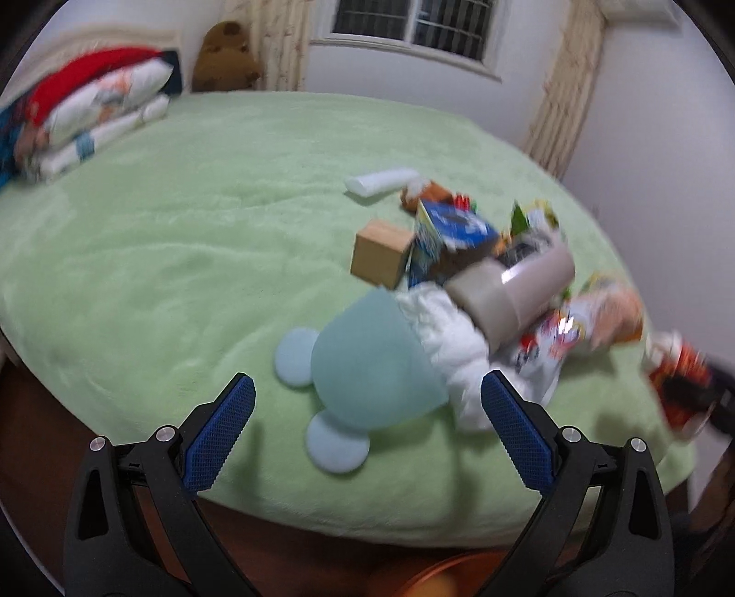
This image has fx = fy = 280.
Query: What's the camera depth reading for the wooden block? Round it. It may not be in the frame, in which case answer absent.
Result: That's 0.20 metres.
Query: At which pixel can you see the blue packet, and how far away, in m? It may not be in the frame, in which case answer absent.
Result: 453,227, 0.19 metres
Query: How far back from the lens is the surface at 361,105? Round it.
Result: 0.99 metres or so.
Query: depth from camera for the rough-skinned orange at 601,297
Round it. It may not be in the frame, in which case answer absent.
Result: absent
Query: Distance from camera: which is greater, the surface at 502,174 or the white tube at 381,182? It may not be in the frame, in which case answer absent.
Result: Probably the surface at 502,174.
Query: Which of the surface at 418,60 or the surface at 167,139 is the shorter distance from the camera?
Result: The closer one is the surface at 167,139.
